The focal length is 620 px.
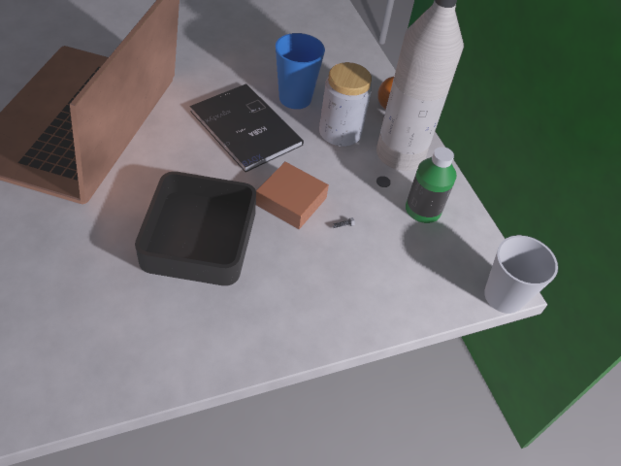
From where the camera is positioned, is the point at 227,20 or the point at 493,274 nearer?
the point at 493,274

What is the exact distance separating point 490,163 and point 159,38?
929 millimetres

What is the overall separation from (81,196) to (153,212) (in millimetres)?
118

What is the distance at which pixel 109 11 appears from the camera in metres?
1.271

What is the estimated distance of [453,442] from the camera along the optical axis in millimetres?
1727

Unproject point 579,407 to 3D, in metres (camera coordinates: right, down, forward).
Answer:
(0.793, 0.513, 1.828)

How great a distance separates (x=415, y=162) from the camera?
1062mm

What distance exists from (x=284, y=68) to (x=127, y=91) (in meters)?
0.272

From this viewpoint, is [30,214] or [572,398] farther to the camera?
[572,398]

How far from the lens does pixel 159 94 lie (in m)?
1.109

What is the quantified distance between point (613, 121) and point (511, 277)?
20.88 inches

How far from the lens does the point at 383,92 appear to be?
1124mm

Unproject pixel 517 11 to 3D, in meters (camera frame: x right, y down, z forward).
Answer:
(0.457, -0.489, 1.370)

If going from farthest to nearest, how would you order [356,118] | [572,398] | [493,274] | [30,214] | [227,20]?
[572,398]
[227,20]
[356,118]
[30,214]
[493,274]

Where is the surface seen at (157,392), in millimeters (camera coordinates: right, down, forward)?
(-194, 203, 788)

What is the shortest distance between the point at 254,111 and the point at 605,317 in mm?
845

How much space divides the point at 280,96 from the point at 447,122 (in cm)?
75.7

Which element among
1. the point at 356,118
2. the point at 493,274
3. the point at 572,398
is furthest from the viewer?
the point at 572,398

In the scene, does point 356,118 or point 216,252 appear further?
point 356,118

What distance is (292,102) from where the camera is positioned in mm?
1127

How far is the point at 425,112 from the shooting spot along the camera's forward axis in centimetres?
96.8

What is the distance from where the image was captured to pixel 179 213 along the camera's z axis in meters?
0.964

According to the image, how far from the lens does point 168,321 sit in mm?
851
